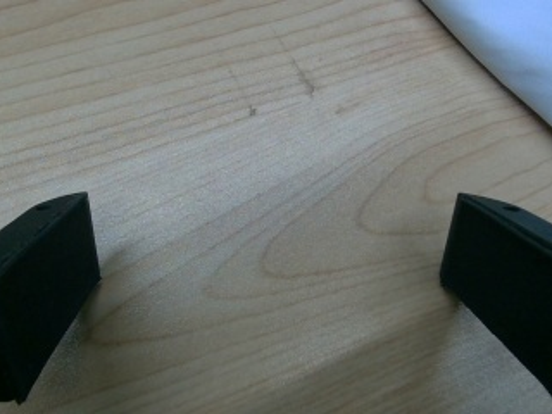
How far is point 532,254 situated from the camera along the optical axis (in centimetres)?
6.9

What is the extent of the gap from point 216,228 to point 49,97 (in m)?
0.07

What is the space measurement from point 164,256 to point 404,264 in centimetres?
6.3

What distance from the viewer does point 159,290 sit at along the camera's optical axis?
9.1 cm

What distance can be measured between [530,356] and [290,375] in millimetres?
47

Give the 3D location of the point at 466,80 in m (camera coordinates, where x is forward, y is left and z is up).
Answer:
(0.130, -0.063, 0.042)

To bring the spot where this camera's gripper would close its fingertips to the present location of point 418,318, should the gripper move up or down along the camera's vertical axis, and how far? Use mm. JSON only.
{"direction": "down", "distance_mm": 21}

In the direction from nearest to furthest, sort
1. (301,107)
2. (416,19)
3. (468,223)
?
(468,223), (301,107), (416,19)

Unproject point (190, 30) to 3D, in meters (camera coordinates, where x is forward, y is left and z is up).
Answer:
(0.129, 0.030, 0.063)

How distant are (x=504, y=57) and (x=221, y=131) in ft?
0.30

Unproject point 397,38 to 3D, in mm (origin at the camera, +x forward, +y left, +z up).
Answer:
(136, -42, 59)

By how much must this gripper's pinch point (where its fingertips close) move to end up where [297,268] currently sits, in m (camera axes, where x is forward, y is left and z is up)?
(-0.015, -0.006, -0.009)

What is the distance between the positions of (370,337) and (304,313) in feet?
0.05

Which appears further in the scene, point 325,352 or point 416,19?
point 416,19

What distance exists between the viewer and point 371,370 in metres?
0.09

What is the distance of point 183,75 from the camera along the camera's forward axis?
0.12m

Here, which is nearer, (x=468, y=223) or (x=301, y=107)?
(x=468, y=223)

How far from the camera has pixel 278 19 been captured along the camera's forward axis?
0.14 meters

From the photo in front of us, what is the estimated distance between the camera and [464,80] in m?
0.13

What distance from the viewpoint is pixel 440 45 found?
0.447 ft

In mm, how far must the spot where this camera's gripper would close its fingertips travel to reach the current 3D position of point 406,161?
44

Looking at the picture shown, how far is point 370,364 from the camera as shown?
0.09 metres

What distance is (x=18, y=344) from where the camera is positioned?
57 millimetres

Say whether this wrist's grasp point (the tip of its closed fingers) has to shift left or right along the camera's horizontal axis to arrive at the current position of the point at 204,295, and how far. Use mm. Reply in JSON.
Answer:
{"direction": "left", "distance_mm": 17}

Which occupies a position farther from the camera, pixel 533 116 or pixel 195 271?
pixel 533 116

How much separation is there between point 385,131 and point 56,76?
0.352ft

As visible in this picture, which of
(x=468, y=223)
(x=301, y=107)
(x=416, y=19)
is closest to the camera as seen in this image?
(x=468, y=223)
